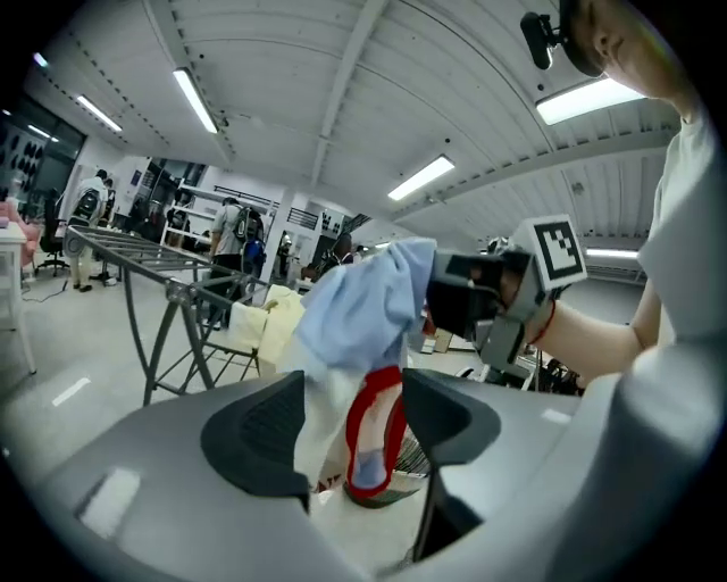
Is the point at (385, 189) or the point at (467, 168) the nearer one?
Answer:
the point at (467, 168)
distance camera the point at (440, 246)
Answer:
4.01 m
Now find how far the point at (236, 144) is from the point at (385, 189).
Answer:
3.03 m
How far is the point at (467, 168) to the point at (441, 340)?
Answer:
3.31 m
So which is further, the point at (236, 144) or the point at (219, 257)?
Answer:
the point at (236, 144)
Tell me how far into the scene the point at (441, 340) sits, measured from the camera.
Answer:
3.52 m
